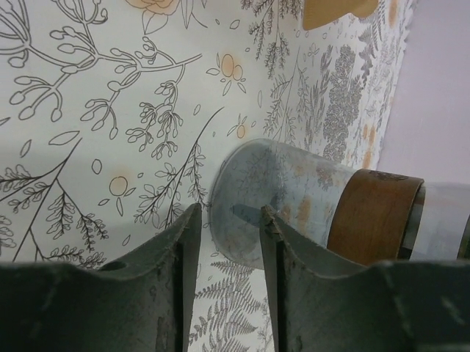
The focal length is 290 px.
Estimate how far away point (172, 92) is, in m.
0.143
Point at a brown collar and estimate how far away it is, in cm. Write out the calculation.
Pixel: (371, 216)
Endpoints: (339, 203), (405, 226)
Size in the image = √((405 − 339)² + (226 − 203)²) = 70 px
True size ≈ 3.0 cm
Depth = focal length × true size ÷ size in the image = 290 × 3.0 ÷ 70 = 12.4 cm
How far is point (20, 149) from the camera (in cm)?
9.9
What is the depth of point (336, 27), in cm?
27.2
